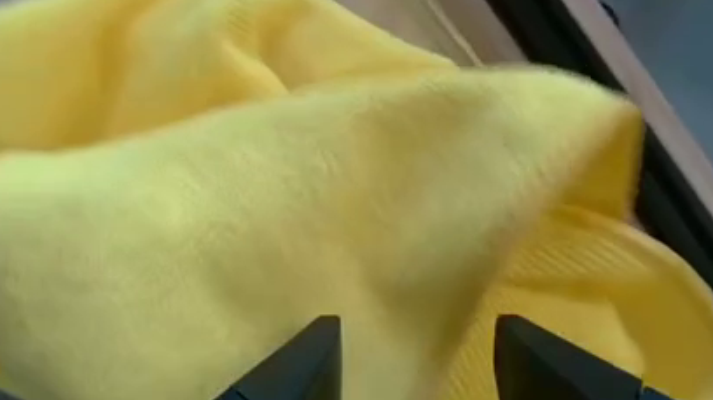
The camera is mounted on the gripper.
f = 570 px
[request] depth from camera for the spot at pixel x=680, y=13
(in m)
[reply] About 1.049 meters.
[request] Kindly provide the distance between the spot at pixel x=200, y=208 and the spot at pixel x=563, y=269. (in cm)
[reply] About 8.6 centimeters.
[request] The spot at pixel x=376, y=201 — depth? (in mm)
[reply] About 127 millimeters.
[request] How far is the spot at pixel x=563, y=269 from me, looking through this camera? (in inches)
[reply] About 5.4 inches.
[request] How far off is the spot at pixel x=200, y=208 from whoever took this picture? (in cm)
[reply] About 12.4 centimeters.
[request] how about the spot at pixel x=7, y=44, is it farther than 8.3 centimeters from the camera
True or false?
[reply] True.
